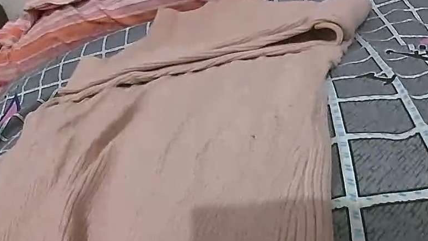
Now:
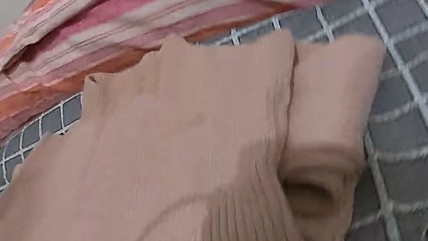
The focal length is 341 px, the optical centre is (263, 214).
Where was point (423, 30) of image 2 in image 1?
[396, 1]
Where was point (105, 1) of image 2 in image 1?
out of view
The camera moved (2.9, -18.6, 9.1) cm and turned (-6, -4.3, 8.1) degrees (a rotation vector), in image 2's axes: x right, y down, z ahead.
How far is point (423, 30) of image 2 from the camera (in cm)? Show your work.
In image 1: (396, 1)
Lens distortion: too large to triangulate
Depth by eye ≈ 21.0 cm
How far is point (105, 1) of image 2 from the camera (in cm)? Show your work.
In image 1: out of view, so can't triangulate
Depth by eye ≈ 31.5 cm
